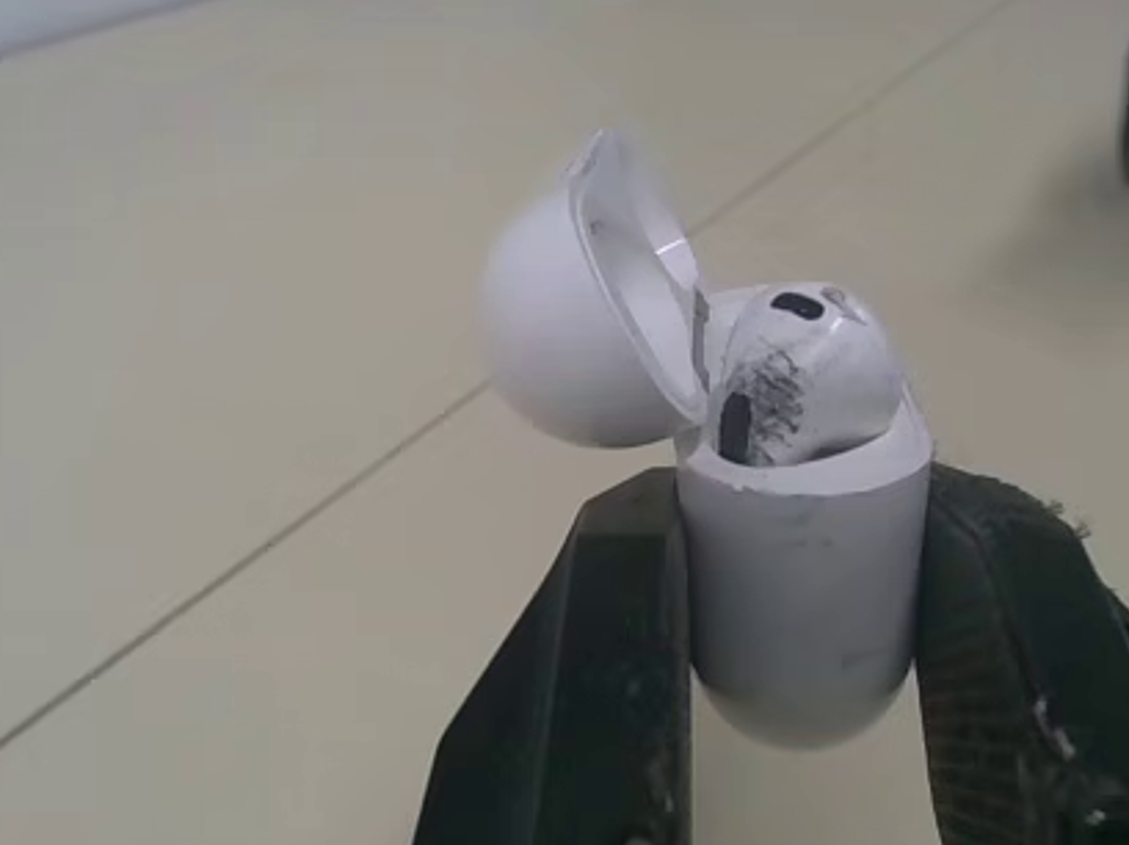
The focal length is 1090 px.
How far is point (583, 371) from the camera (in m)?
0.076
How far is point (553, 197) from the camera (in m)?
0.079
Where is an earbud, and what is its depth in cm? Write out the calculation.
Pixel: (810, 387)
Endpoints: (724, 375), (901, 375)
Span in pixels = 901 - 724 = 177 px
Real span: about 1.3 cm
Depth = focal length * real span / span in pixels = 1090 * 1.3 / 177 = 8.0 cm
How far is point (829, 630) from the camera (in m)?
0.083
